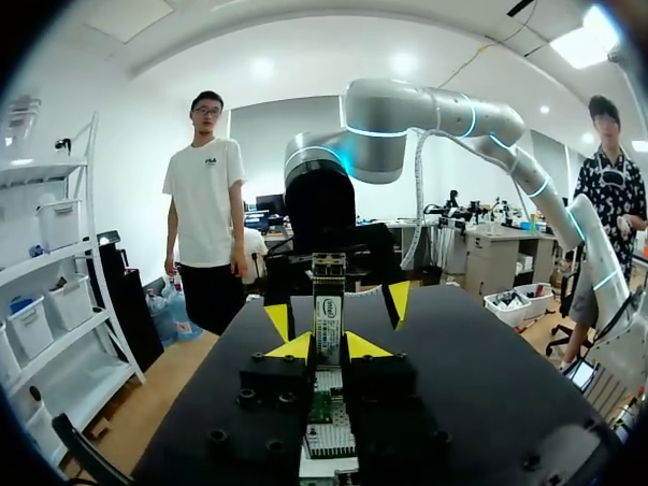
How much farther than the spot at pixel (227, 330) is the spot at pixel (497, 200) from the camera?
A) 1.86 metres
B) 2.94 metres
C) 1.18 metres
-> A) 1.86 metres
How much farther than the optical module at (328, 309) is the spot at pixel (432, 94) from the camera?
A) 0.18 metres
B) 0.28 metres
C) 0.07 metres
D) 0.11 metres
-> A) 0.18 metres
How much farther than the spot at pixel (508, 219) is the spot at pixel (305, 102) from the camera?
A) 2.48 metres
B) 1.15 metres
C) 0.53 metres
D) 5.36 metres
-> C) 0.53 metres
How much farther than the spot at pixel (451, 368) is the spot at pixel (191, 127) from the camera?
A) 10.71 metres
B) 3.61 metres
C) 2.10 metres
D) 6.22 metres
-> C) 2.10 metres
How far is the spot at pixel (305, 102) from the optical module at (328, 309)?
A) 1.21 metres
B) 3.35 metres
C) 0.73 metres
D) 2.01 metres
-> B) 3.35 metres
